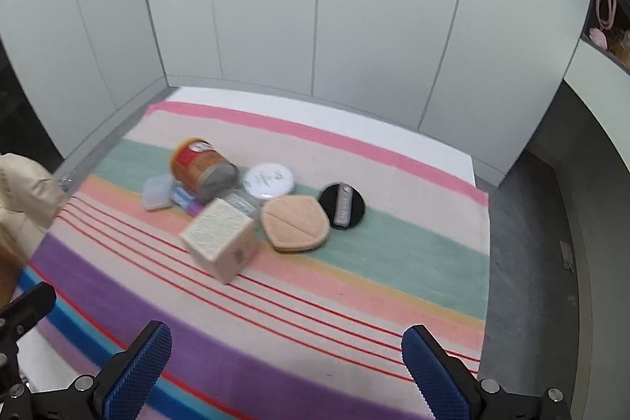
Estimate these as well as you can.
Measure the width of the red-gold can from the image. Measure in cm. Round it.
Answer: 5cm
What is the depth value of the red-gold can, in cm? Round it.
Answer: 26cm
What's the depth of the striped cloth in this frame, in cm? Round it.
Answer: 21cm
